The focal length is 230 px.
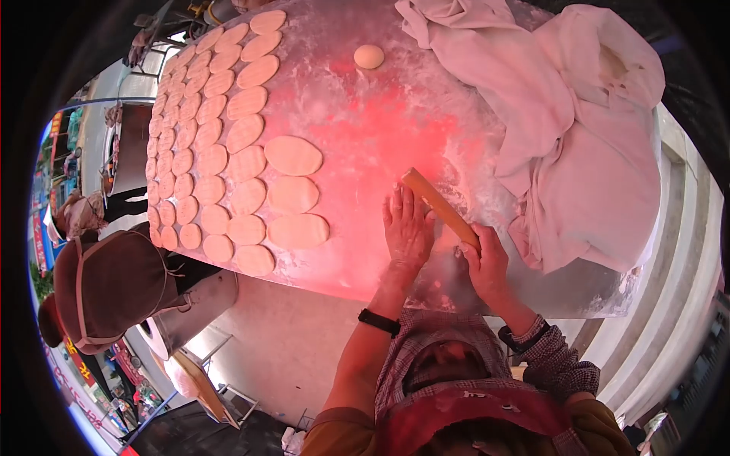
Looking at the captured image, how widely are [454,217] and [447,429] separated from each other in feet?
0.961

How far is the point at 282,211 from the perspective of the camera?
1.583ft

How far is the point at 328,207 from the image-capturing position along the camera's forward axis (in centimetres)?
46.5

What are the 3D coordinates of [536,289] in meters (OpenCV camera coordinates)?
(0.334, 0.105, 0.431)

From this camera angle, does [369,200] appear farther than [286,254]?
No

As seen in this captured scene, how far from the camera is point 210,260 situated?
56.7 cm

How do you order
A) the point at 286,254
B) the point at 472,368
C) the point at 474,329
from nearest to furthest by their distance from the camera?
the point at 472,368 → the point at 286,254 → the point at 474,329

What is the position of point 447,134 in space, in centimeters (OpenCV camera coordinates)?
(11.6, -20.2, 39.5)

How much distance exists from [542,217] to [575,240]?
103mm

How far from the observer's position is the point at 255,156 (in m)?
0.461

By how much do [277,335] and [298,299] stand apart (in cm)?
60.1

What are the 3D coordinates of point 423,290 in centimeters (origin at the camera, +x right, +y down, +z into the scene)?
(8.0, 10.3, 47.9)

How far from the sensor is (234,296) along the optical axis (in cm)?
168.6

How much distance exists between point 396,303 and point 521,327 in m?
0.222

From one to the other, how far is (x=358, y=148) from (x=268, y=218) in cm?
26.5

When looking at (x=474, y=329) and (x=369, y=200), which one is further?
(x=474, y=329)

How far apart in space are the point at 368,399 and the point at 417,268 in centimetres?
23.5

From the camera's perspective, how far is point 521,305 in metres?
0.334

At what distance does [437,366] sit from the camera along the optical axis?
428 mm

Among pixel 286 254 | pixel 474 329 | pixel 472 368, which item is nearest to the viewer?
pixel 472 368

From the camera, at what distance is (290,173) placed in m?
0.457

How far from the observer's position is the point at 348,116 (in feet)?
1.363
